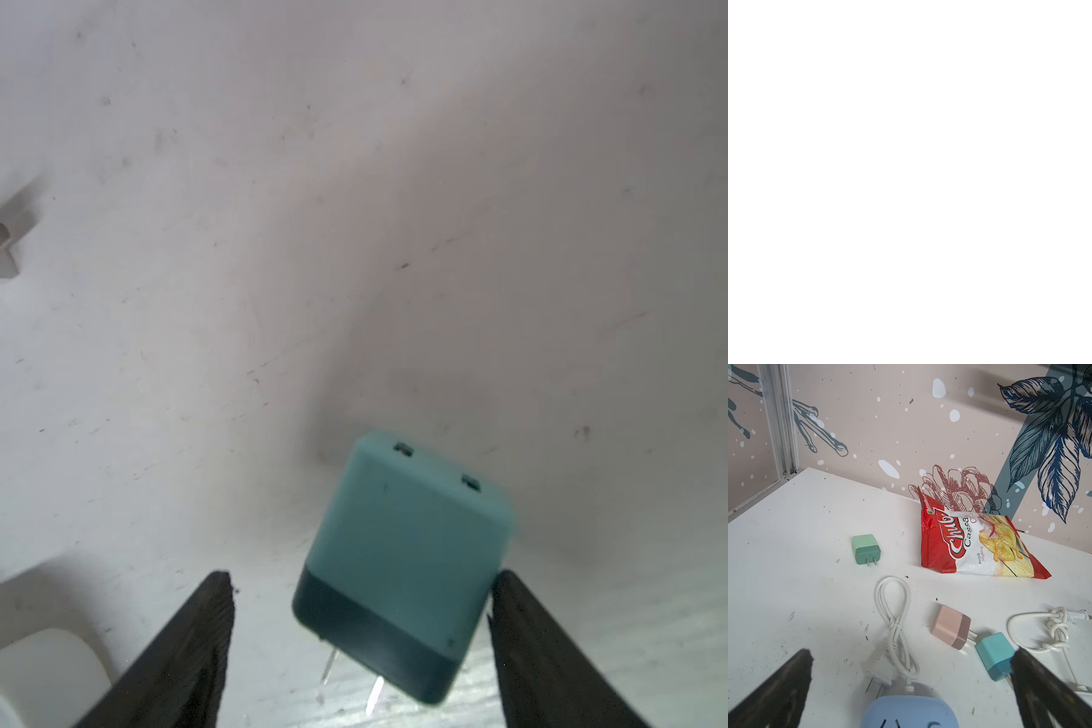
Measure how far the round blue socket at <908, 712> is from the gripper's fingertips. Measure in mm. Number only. 149
